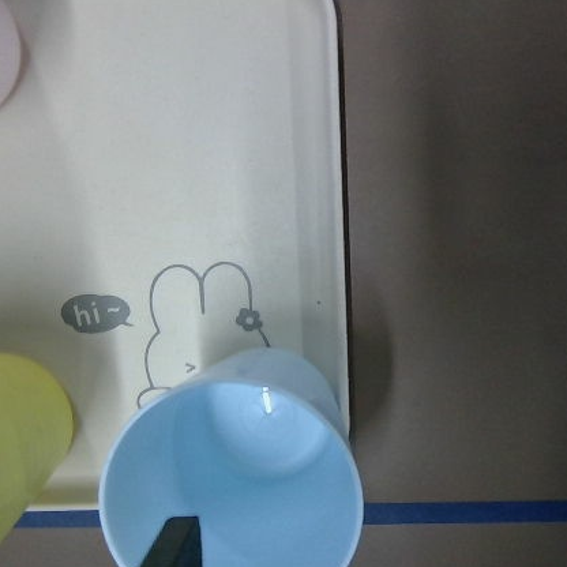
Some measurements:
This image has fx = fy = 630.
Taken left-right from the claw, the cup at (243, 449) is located 6 centimeters to the left.
